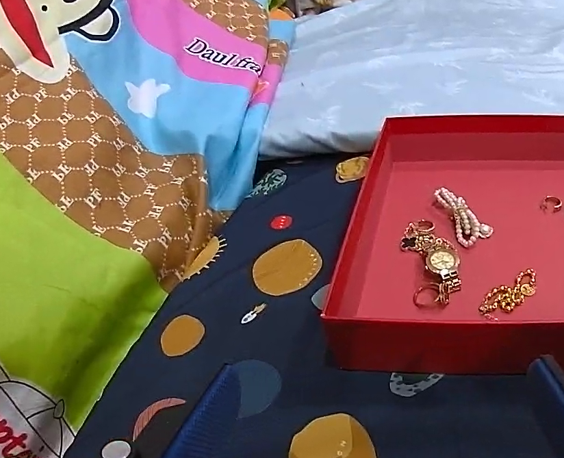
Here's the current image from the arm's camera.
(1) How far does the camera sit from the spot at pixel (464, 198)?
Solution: 32.5 cm.
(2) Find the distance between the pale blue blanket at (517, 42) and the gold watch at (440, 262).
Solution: 49.7 cm.
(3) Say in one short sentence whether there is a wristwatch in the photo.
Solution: Yes, there is a wristwatch in the photo.
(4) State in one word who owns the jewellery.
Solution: Unknown
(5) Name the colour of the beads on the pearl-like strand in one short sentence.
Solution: The beads on the strand are white.
